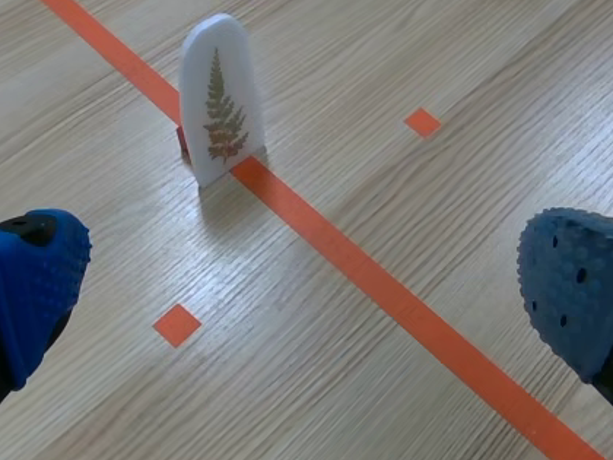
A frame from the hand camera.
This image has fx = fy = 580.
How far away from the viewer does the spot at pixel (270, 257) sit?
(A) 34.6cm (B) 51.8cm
A
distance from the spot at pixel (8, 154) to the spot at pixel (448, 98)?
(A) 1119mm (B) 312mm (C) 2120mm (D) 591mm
B
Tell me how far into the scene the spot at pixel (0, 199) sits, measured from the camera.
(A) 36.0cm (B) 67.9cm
A
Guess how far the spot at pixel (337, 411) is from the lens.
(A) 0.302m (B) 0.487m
A
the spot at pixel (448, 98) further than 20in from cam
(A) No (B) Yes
A
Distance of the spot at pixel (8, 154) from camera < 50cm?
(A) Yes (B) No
A
